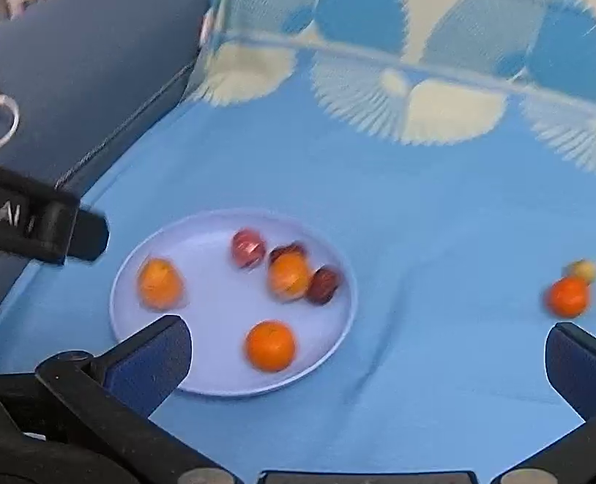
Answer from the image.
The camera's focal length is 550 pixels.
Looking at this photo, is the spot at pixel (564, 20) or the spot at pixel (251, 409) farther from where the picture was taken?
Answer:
The spot at pixel (564, 20)
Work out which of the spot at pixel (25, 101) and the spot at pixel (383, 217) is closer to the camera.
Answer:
The spot at pixel (25, 101)
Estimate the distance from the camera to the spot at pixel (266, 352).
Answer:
40.2 cm
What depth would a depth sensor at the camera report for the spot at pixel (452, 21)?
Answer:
69.0 cm
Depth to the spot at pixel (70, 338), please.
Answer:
42.8 cm
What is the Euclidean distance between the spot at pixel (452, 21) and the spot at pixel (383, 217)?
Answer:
33.5 cm
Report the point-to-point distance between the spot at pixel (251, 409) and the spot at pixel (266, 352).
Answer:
4.4 cm
